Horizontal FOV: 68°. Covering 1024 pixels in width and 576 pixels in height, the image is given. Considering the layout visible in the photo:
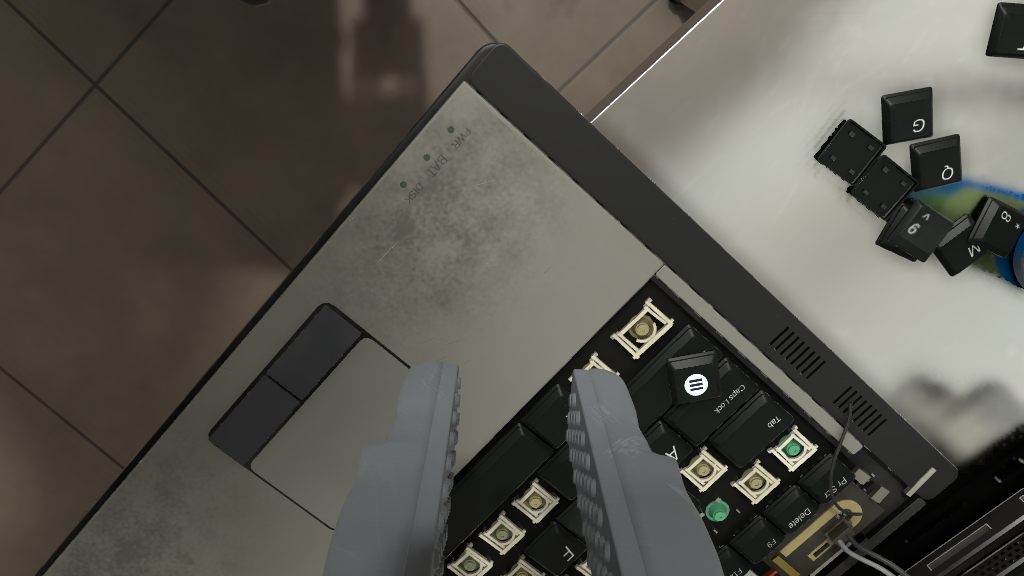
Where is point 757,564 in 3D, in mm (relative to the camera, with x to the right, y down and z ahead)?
(98, 110, 301)

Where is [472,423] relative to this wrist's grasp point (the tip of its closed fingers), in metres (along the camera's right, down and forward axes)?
(-0.015, 0.025, 0.110)

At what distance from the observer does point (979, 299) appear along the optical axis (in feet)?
0.96

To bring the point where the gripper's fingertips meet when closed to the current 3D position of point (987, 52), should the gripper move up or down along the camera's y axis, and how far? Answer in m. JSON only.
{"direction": "up", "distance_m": 0.108}

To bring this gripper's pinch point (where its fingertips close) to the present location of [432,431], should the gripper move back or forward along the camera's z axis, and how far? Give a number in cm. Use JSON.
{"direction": "back", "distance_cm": 3.4}

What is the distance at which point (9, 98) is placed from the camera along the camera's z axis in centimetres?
94.4

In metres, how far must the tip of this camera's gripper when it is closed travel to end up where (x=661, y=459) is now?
0.05

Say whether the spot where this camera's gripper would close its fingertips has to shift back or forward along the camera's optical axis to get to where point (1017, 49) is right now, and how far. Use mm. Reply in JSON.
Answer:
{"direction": "forward", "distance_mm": 98}

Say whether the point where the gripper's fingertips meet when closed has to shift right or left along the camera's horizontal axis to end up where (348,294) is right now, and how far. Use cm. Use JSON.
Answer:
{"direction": "left", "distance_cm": 5.7}

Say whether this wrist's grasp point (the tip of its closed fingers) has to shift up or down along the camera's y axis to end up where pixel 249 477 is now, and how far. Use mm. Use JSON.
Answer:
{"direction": "down", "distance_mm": 46}

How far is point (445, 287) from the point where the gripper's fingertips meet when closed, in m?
0.10

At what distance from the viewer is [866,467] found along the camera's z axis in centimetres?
28.9

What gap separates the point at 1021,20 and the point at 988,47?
0.041ft

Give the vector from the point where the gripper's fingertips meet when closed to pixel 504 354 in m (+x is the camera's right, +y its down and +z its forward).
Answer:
(-0.003, -0.001, 0.102)

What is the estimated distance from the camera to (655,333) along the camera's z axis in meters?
0.27

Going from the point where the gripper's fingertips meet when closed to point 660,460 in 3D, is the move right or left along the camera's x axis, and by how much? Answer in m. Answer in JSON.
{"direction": "right", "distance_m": 0.024}

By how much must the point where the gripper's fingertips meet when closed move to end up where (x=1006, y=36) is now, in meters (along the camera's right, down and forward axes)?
(0.172, -0.113, 0.097)

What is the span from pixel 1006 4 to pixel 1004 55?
17 mm

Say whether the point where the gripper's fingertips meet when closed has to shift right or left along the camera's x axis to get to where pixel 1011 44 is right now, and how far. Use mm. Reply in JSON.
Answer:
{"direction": "right", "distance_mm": 174}
